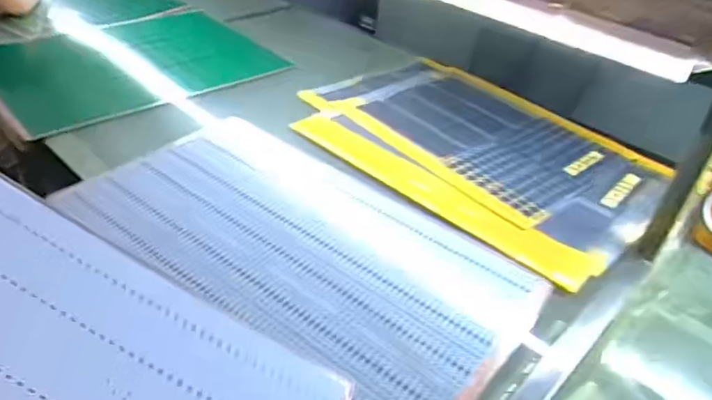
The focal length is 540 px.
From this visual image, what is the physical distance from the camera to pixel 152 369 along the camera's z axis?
39.5 centimetres

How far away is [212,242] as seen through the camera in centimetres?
71.5

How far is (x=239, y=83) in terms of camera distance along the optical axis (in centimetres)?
111.6

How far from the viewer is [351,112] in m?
1.014

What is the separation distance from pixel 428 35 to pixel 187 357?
117.1 cm

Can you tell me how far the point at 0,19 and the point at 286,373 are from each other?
1.235 meters

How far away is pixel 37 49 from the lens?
50.15 inches

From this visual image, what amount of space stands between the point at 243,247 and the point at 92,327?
12.67 inches

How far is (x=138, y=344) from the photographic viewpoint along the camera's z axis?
40.4 cm

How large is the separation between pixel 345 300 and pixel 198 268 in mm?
184

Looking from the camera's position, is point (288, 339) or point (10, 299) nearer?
point (10, 299)

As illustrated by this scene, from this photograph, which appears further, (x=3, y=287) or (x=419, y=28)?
(x=419, y=28)

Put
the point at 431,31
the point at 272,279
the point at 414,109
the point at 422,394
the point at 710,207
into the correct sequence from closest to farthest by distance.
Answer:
the point at 422,394, the point at 272,279, the point at 710,207, the point at 414,109, the point at 431,31

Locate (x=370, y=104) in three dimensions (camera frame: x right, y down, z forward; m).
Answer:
(0.027, -0.181, 1.034)

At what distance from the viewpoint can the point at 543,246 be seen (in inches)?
28.74

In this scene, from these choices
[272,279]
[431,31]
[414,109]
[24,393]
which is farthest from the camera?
[431,31]

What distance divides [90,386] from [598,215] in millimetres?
713

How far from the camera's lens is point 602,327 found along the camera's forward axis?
63.9 cm

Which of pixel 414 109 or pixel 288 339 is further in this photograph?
pixel 414 109

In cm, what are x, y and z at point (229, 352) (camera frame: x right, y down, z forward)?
(-10.2, 12.3, 43.9)

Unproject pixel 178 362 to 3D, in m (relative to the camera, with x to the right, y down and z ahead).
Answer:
(-0.134, 0.122, 0.409)

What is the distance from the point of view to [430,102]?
1032mm
